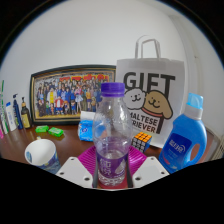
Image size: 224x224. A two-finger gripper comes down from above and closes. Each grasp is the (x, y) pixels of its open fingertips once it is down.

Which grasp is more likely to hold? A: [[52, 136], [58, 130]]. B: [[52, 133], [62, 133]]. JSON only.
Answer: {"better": "A", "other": "too_narrow"}

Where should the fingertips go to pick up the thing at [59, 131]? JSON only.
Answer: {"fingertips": [[57, 139], [64, 130]]}

